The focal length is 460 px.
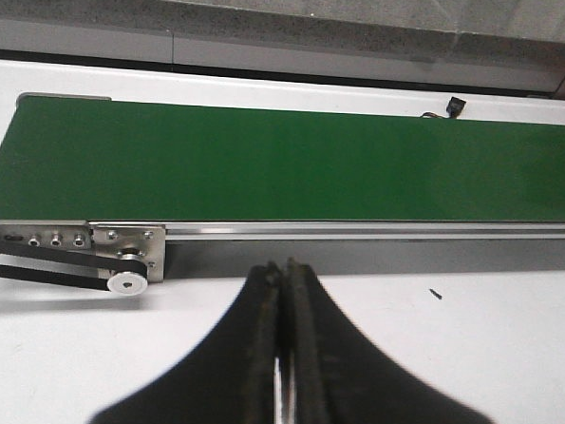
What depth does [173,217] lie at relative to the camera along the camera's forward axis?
0.344 m

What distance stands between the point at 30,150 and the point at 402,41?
46.9 centimetres

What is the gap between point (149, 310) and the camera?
14.46 inches

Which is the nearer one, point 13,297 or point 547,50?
point 13,297

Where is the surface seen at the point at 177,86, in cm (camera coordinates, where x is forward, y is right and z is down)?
(58.5, -13.4, -15.9)

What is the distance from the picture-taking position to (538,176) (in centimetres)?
45.6

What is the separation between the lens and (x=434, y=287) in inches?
17.01

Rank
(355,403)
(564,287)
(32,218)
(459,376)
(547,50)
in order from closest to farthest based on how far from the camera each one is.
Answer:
(355,403) < (32,218) < (459,376) < (564,287) < (547,50)

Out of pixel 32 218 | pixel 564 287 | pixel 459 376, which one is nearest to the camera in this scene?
pixel 32 218

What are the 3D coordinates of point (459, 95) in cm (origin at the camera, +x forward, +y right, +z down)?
(69.1, 26.3, -17.3)

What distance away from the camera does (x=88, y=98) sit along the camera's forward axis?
424 millimetres

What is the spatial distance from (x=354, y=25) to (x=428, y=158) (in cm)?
23.7

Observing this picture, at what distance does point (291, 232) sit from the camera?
36.9 cm

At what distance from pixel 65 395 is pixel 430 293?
0.301m

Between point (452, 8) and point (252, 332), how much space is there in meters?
0.718

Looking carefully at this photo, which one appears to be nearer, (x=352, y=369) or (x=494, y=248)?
(x=352, y=369)

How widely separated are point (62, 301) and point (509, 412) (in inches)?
13.68

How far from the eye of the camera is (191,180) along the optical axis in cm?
37.5

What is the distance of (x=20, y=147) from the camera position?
1.204ft

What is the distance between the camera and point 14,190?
0.336 m

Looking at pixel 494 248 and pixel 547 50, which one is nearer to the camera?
pixel 494 248

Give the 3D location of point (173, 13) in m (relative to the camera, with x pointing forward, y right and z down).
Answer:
(0.547, -0.130, -0.236)

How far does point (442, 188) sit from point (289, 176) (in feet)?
0.456
